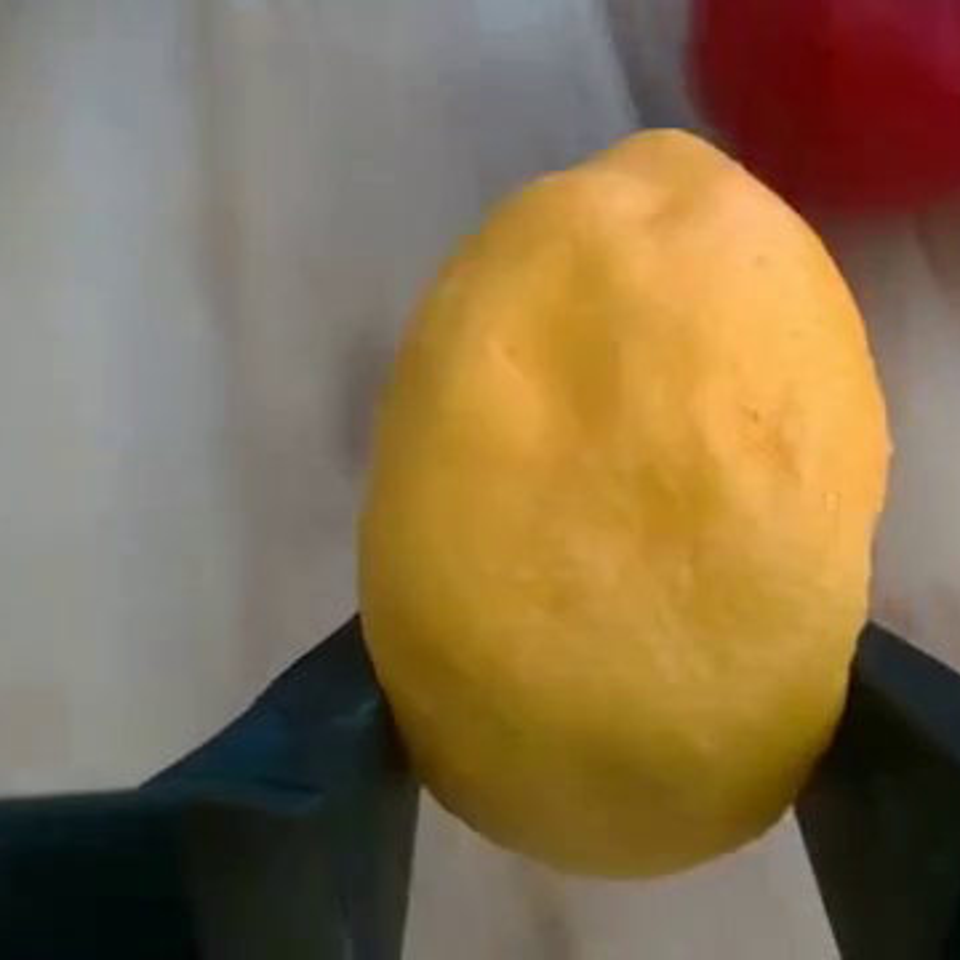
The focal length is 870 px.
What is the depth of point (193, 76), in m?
0.21
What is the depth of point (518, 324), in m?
0.08
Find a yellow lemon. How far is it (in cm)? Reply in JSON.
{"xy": [622, 508], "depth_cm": 7.2}
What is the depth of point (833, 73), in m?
0.12
